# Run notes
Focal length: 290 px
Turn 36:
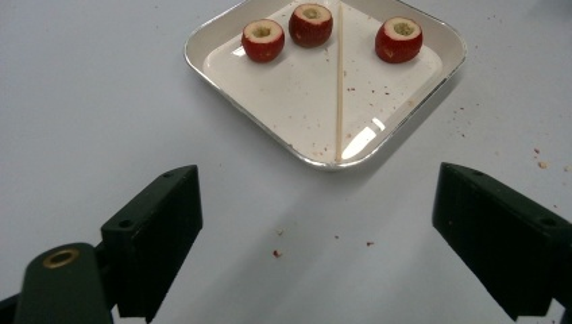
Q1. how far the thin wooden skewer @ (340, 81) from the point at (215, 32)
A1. 9.9 centimeters

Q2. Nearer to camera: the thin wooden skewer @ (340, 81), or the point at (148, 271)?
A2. the point at (148, 271)

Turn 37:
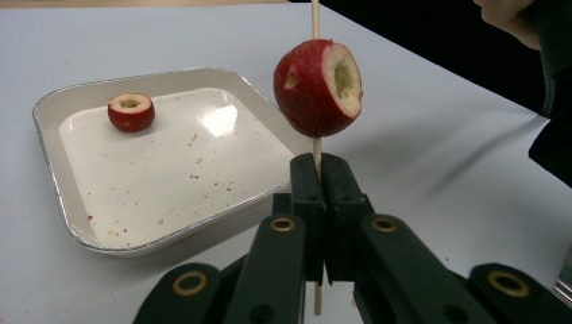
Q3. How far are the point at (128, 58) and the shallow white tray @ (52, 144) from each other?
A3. 14.4 centimeters

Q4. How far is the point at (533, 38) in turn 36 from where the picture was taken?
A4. 22.3 centimeters

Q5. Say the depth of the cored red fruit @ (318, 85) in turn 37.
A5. 8.2 centimeters

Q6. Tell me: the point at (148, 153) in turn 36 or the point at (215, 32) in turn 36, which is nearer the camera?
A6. the point at (148, 153) in turn 36

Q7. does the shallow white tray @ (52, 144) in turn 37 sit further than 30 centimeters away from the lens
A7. no

